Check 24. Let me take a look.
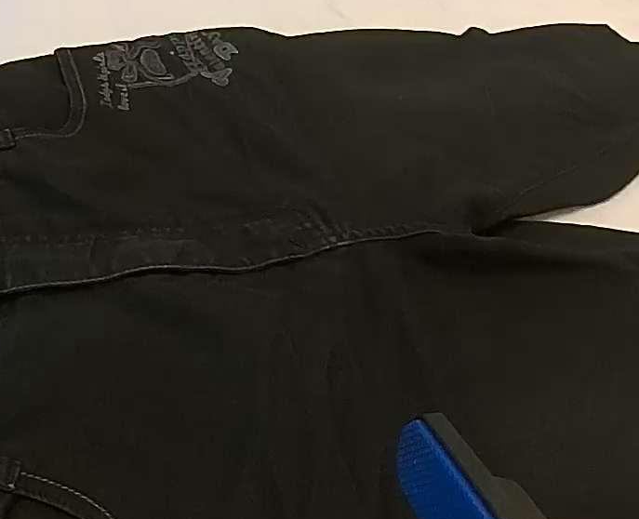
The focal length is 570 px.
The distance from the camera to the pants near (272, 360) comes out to 11.7 inches.
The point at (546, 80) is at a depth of 22.3 inches.
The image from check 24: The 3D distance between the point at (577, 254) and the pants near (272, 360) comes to 9.4 inches.
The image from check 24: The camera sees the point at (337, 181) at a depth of 15.4 inches.
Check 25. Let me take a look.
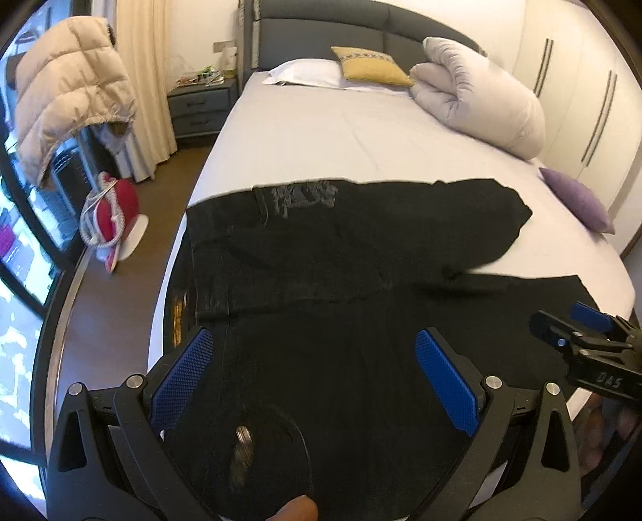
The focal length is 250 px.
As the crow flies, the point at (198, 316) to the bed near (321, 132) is 25.5 inches.
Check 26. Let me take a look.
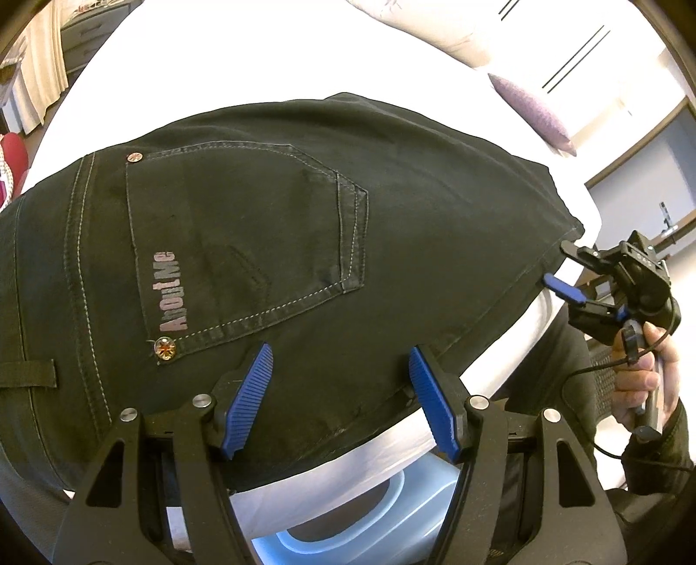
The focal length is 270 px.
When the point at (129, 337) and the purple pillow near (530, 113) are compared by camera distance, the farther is the purple pillow near (530, 113).
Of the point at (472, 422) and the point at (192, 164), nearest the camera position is the point at (472, 422).
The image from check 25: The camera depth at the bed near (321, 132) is 27.2 inches.
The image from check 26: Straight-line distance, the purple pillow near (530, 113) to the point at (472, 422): 51.0 inches.
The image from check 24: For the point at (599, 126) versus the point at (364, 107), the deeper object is the point at (599, 126).
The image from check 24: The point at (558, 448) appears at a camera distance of 11.7 inches.
